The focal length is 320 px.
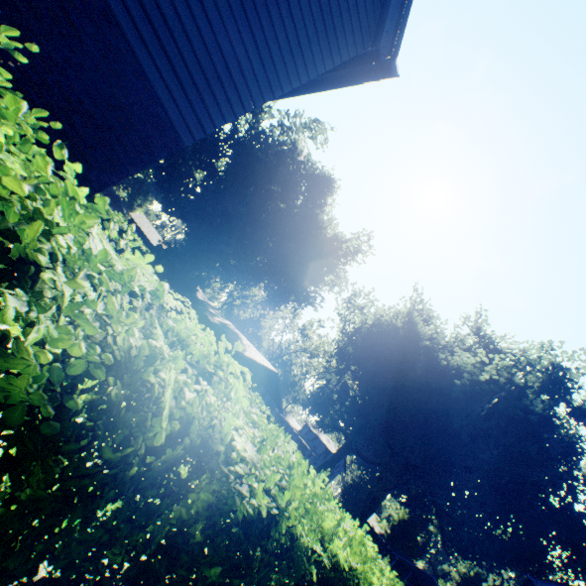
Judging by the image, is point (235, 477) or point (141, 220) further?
point (141, 220)

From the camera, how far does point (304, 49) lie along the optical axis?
4.61 m

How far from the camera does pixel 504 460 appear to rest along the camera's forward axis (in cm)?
2227

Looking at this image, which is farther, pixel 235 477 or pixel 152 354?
pixel 235 477

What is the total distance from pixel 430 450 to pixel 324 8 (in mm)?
30247

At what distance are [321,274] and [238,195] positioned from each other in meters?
12.9

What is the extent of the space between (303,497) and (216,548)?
69cm

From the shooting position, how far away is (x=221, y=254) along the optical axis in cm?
4117

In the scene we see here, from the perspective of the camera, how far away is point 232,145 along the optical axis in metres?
35.1

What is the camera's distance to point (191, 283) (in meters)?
39.7

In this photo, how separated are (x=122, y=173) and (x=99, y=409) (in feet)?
9.47

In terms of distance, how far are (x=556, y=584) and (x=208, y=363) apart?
20196mm

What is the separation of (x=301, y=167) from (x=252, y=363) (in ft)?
78.3

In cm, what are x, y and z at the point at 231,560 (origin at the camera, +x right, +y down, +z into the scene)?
(-44, 191, 222)

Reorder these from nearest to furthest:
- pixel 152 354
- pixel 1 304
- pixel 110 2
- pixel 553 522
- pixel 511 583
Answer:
1. pixel 1 304
2. pixel 152 354
3. pixel 110 2
4. pixel 553 522
5. pixel 511 583

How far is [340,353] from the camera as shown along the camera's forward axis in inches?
1339

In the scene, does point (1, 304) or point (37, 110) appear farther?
point (37, 110)

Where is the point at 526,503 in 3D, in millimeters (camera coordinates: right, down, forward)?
(15960, 14408, 21143)

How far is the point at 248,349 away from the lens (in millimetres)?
35490

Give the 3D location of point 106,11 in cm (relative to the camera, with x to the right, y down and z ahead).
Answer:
(-191, -289, 337)

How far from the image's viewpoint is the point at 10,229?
1070 millimetres

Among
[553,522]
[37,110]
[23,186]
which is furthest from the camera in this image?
[553,522]

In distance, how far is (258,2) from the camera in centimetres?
409
